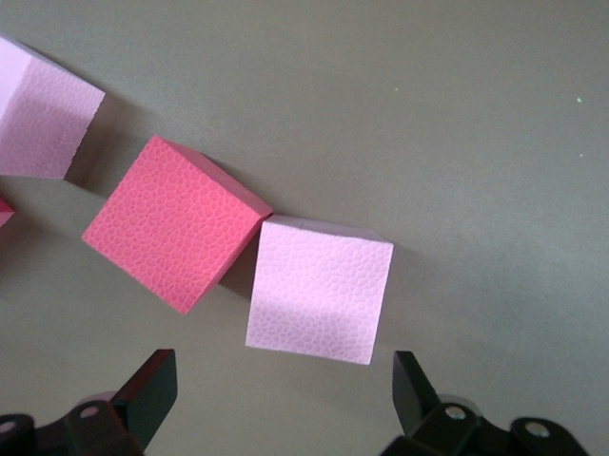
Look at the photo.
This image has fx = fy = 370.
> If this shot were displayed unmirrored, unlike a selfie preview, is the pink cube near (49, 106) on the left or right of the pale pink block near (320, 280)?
left
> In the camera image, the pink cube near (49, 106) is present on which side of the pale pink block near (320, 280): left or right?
left
